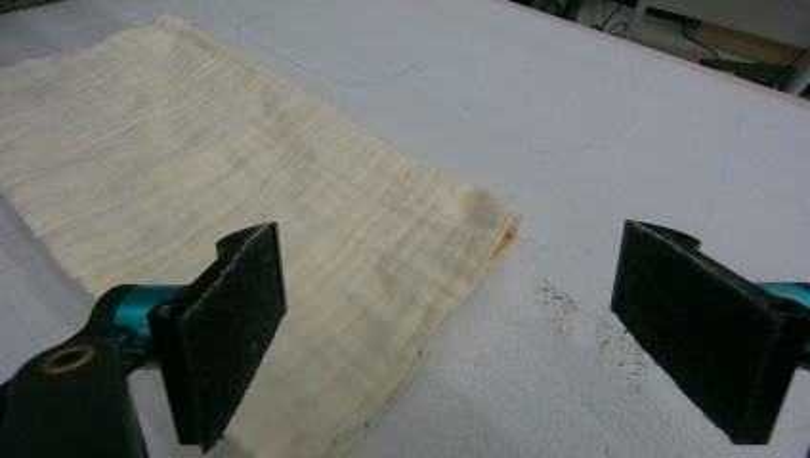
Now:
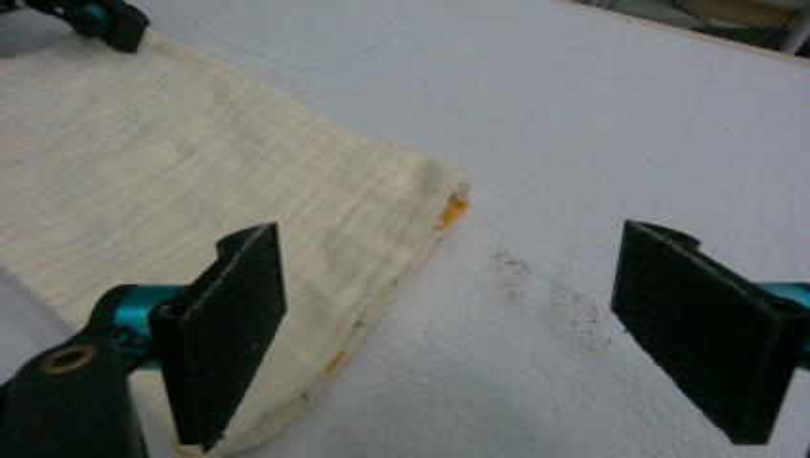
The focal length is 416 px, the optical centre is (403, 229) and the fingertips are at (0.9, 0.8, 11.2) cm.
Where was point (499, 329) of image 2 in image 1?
[549, 364]
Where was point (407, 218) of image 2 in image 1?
[464, 249]
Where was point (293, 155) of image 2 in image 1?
[344, 174]
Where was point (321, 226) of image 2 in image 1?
[376, 249]
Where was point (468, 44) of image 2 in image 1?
[508, 71]
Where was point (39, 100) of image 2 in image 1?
[89, 98]
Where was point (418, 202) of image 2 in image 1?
[474, 234]
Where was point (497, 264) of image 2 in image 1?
[544, 298]
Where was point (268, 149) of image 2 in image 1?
[319, 166]
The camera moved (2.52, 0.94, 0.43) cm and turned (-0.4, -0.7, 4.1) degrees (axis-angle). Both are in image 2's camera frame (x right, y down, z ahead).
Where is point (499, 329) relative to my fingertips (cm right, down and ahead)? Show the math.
In image 1: (549, 364)
Lens distortion: small
Without the rotation = (549, 364) rotated by (0.4, 0.7, -4.1) degrees = (564, 350)
Disparity in x = 564 − 499 = 65 px
Pixels from centre = 564 − 403 = 161 px
Depth = (focal length × move right − pixels from centre × move ahead) / disparity = (416 × 2.52 − 161 × 0.43) / 65 = (1048.32 − 69.23) / 65 = 979.09 / 65 = 15.1 cm
Right of the camera = (x − centre x) × depth / focal length = (499 − 403) × 15.1 / 416 = 3.5 cm
Down from the camera = (y − centre y) × depth / focal length = (329 − 229) × 15.1 / 416 = 3.6 cm
From the fingertips = (right, down, depth) − fingertips = (3.5, 3.6, 15.1) − (0.9, 0.8, 11.2) = (2.6, 2.8, 3.9) cm
Between the fingers? no
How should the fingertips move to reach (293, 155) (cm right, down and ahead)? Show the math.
In image 1: (344, 174)
Lens distortion: small
Without the rotation = (344, 174) rotated by (0.4, 0.7, -4.1) degrees = (345, 175)
Disparity in x = 345 − 293 = 52 px
Pixels from centre = 345 − 403 = -58 px
Depth = (focal length × move right − pixels from centre × move ahead) / disparity = (416 × 2.52 − (-58) × 0.43) / 52 = (1048.32 − (-24.94)) / 52 = 1073.26 / 52 = 20.6 cm
Right of the camera = (x − centre x) × depth / focal length = (293 − 403) × 20.6 / 416 = -5.4 cm
Down from the camera = (y − centre y) × depth / focal length = (155 − 229) × 20.6 / 416 = -3.7 cm
From the fingertips = (right, down, depth) − fingertips = (-5.4, -3.7, 20.6) − (0.9, 0.8, 11.2) = (-6.3, -4.5, 9.4) cm
Between the fingers? no
